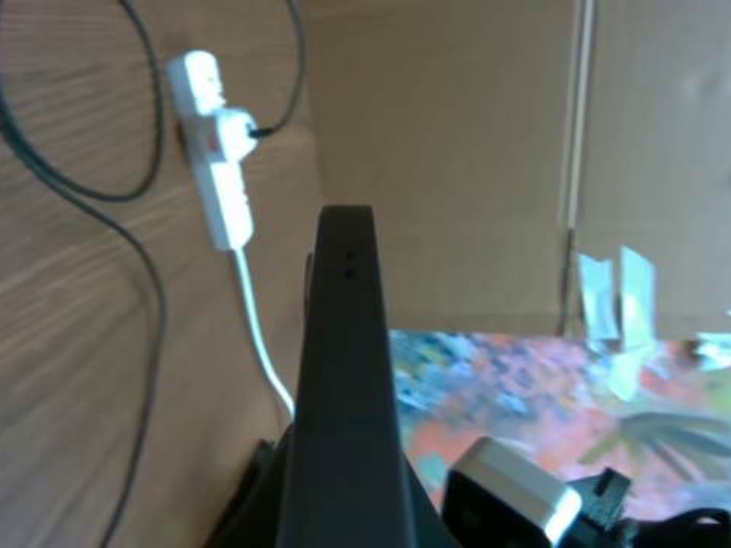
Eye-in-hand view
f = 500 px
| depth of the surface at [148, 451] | 44.8 centimeters |
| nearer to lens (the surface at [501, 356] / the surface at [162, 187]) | the surface at [162, 187] |
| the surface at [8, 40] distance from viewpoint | 31.2 centimeters |
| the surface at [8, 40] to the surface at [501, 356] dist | 95.4 centimeters |
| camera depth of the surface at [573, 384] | 103.0 centimeters |
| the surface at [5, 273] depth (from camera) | 30.9 centimeters |
